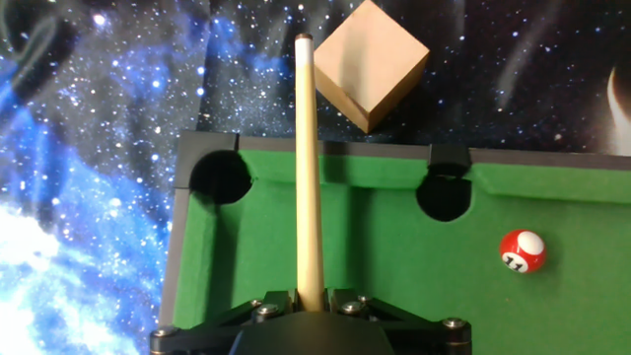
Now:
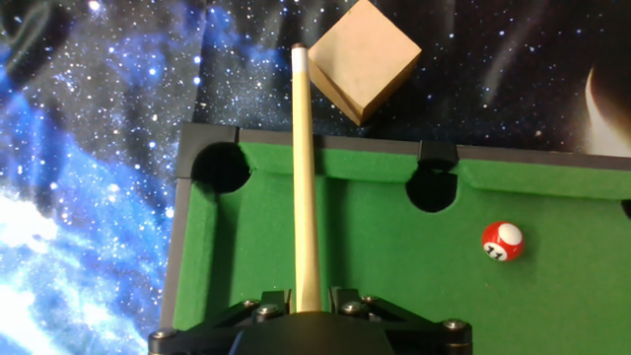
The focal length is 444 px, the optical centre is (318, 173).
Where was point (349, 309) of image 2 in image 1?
on the gripper
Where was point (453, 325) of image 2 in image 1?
on the gripper
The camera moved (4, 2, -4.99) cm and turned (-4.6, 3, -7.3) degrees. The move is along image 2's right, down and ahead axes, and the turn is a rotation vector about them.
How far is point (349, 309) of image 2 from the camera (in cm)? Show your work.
Same point in image 1: it moves with the camera, so can't triangulate
Estimated depth ~ 13.8 cm
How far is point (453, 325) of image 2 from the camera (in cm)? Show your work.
Same point in image 1: it moves with the camera, so can't triangulate
Estimated depth ~ 12.2 cm
